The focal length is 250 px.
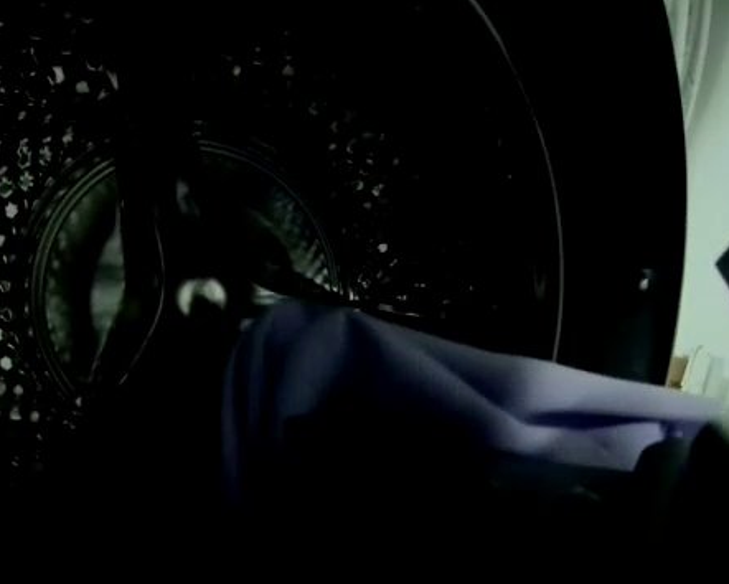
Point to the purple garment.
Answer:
(432,396)

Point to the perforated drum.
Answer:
[4, 281]

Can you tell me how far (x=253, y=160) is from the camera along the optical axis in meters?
0.353

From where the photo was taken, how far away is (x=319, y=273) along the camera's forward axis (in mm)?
481

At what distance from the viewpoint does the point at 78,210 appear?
17.9cm

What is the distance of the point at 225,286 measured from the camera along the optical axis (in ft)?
1.169

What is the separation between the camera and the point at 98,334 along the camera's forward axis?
202mm

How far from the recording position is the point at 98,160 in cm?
18.3
